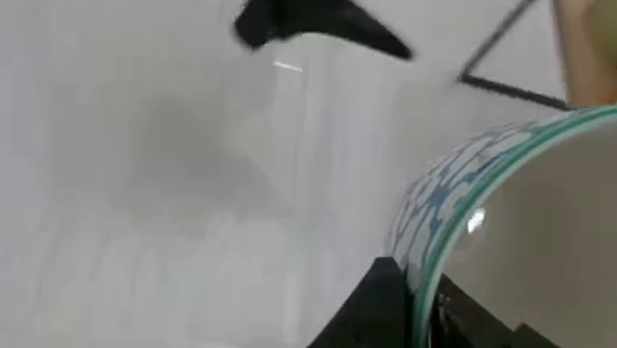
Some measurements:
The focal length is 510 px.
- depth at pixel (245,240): 0.379 m
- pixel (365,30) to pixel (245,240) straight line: 0.178 m
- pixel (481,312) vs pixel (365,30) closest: pixel (481,312)
